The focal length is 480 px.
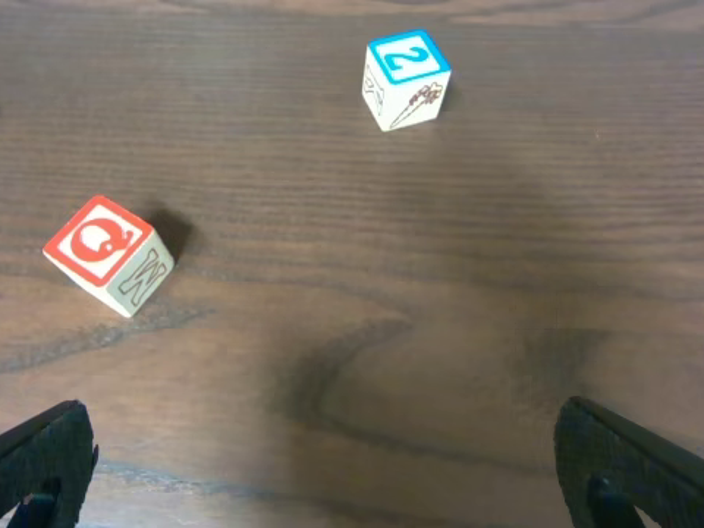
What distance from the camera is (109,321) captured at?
0.184 m

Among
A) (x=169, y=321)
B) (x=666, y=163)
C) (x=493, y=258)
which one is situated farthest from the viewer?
(x=666, y=163)

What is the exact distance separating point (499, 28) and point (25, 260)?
26.8 cm

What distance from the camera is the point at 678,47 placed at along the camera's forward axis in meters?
0.271

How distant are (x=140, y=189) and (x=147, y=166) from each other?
0.013 metres

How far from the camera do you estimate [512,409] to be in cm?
18.1

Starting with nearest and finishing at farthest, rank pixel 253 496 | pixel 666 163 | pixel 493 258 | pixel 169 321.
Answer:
pixel 253 496, pixel 169 321, pixel 493 258, pixel 666 163

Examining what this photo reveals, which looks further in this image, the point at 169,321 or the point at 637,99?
the point at 637,99

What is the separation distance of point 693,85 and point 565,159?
9.1 cm

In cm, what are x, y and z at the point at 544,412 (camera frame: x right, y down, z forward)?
(7.1, 5.5, 18.1)

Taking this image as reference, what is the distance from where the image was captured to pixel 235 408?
0.173 metres

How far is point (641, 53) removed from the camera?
0.267 meters

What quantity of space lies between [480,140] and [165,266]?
0.157m

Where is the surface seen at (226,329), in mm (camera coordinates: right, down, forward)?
(-50, 26, 186)

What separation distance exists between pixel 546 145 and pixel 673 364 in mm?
109

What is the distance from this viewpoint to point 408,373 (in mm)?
184

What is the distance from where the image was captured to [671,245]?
0.216 meters

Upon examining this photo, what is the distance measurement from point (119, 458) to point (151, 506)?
2.1cm

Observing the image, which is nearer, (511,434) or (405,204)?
(511,434)

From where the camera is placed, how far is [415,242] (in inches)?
8.20

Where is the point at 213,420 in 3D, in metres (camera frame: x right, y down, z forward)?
(-0.051, 0.057, 0.171)

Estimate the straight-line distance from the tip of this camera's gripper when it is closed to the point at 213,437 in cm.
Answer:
9.0

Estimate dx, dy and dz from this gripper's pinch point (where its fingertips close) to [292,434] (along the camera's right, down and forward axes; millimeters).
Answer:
(-14, 27, 77)

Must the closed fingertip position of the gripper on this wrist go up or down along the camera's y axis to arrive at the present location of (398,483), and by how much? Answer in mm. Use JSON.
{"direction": "down", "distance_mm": 42}

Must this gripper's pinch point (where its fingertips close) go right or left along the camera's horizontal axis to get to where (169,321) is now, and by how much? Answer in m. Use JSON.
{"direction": "left", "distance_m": 0.066}

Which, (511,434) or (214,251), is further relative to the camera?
(214,251)

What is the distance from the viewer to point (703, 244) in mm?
217
